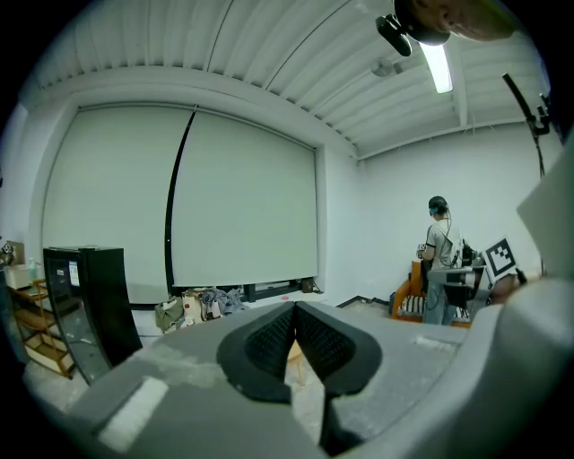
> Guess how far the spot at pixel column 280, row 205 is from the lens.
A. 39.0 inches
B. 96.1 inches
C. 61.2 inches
C
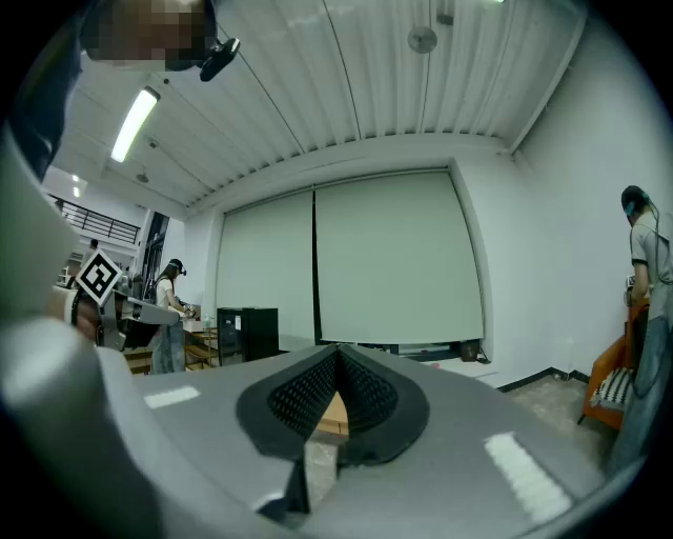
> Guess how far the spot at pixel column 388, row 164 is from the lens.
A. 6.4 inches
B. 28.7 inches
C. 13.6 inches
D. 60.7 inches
D
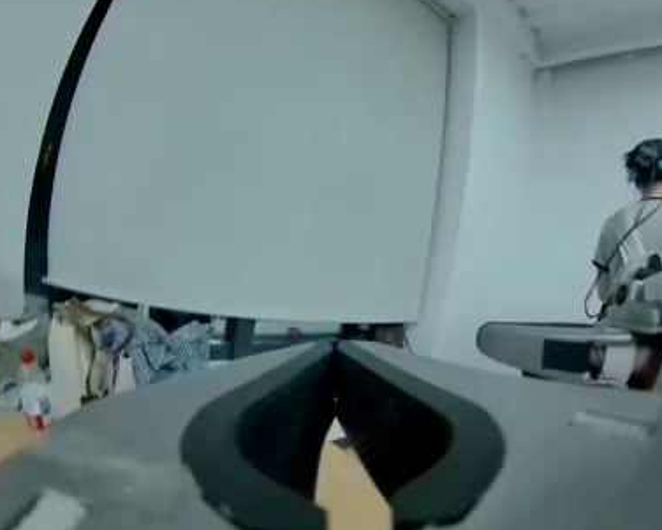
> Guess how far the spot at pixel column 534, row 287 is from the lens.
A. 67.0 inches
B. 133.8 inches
A
